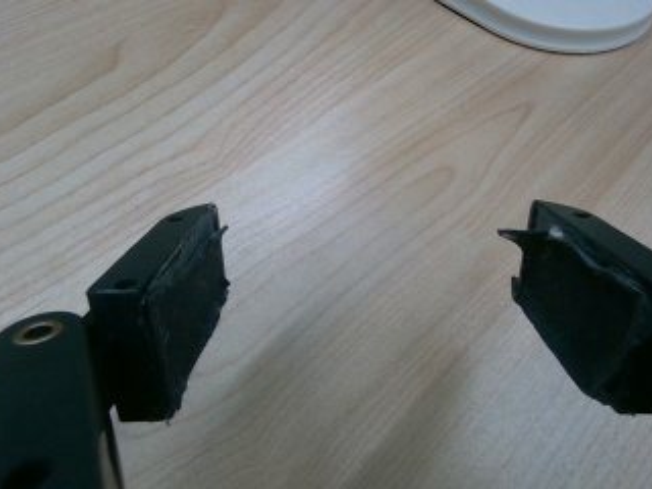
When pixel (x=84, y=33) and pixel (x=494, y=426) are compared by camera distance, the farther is pixel (x=84, y=33).
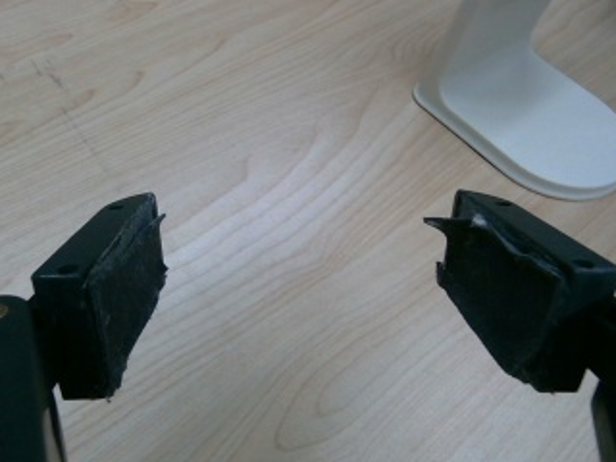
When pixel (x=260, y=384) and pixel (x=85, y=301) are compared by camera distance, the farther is pixel (x=260, y=384).
